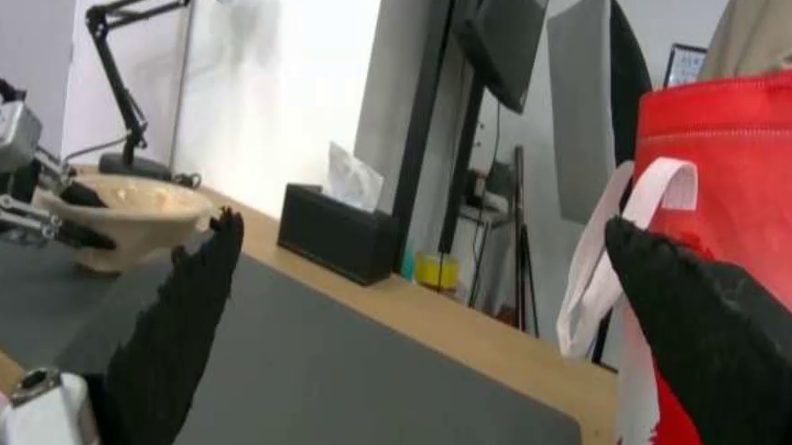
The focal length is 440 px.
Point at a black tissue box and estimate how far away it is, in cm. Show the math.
Location: (348, 240)
Edges: (282, 212), (394, 257)
Size in pixels = √((394 − 282)² + (257 − 212)²) = 121 px
Real size ≈ 23.0 cm
Distance from the camera = focal length × real size / size in pixels = 440 × 23.0 / 121 = 83.6 cm
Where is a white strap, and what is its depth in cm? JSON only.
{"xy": [668, 182], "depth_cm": 25.1}
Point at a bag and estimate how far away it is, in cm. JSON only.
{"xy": [729, 167], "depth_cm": 23.2}
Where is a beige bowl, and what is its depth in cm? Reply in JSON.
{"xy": [151, 214], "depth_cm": 51.3}
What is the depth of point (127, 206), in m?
0.596
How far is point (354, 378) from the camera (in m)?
0.486
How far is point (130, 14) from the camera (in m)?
1.043
